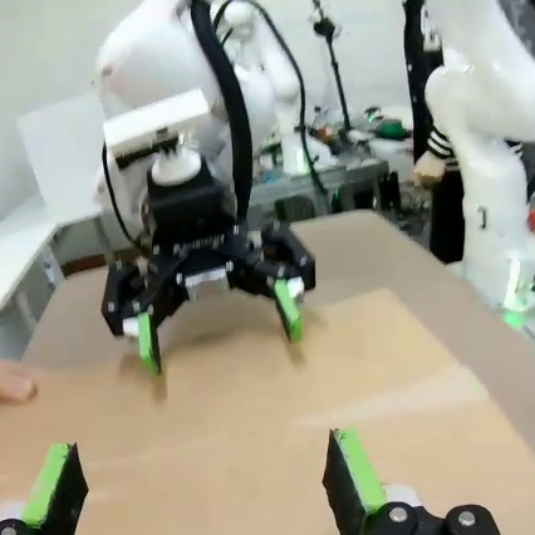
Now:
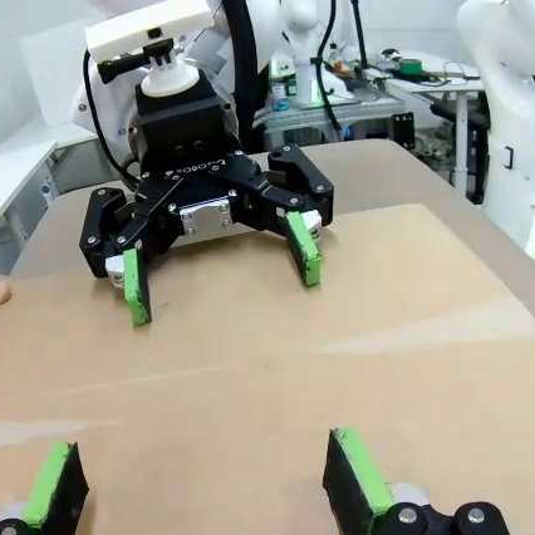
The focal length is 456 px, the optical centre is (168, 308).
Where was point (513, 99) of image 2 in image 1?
[482, 163]
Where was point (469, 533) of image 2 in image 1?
on the gripper
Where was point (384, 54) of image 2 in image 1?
[367, 113]
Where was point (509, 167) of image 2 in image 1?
[483, 227]
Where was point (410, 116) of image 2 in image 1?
[394, 176]
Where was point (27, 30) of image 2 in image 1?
[22, 107]
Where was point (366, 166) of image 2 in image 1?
[348, 240]
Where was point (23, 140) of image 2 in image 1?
[23, 218]
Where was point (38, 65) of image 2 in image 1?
[36, 144]
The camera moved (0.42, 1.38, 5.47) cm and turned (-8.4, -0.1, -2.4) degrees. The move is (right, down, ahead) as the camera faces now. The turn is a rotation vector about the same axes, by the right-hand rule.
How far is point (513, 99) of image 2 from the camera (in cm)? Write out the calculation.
Match in image 1: (482, 163)
Lens distortion: too large to triangulate
Estimated depth ≈ 45.2 cm
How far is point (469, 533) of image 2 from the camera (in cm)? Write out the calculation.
Match in image 1: it moves with the camera, so can't triangulate
Estimated depth ≈ 7.6 cm
